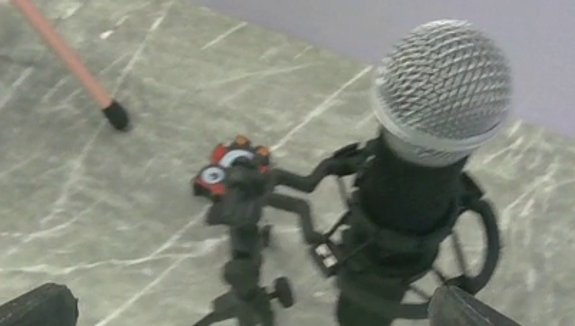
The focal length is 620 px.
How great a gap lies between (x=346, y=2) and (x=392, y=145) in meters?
0.42

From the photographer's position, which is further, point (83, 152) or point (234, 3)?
point (234, 3)

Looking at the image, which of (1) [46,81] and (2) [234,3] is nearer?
(1) [46,81]

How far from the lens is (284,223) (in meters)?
0.55

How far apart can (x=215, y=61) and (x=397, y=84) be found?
0.46 m

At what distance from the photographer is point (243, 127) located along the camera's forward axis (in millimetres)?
614

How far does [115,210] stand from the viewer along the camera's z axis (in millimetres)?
547

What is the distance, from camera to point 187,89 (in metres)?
0.64

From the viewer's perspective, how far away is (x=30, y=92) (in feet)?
2.07

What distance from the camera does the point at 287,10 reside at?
0.68 meters

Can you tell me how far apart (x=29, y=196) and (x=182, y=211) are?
140 millimetres

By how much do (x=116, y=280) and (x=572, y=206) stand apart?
411mm

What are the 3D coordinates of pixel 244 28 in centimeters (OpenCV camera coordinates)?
(-4.9, -14.8, 70.5)

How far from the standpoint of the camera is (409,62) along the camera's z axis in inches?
9.12

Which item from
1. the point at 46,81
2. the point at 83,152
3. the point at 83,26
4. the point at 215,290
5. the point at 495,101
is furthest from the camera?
the point at 83,26

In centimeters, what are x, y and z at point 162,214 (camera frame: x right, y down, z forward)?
(-11.1, 4.6, 54.6)

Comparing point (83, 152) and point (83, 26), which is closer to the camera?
point (83, 152)

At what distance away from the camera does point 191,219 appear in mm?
544

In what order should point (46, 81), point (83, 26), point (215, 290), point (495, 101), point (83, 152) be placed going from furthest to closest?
1. point (83, 26)
2. point (46, 81)
3. point (83, 152)
4. point (215, 290)
5. point (495, 101)

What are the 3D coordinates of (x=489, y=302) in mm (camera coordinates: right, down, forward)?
(166, 115, 507)

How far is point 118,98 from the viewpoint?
632 millimetres

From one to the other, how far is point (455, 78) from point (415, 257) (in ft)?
0.33

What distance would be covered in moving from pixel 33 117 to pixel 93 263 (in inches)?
7.29
